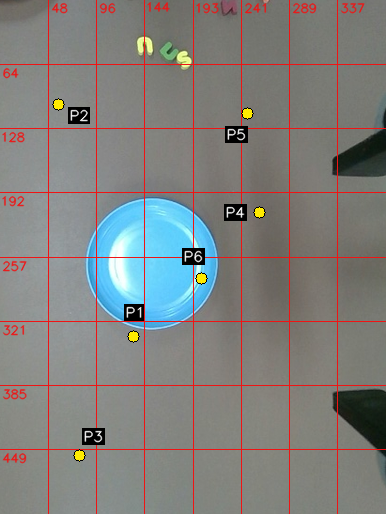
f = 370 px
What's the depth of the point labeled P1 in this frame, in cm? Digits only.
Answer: 57.2
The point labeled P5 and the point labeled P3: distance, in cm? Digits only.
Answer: 60.3
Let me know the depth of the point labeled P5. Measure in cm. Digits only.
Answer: 59.6
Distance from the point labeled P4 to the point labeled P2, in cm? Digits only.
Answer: 35.0
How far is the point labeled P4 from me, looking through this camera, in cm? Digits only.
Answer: 60.3
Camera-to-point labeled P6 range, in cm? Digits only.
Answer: 57.6
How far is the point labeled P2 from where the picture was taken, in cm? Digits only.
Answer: 54.5
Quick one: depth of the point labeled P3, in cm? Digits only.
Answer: 56.1
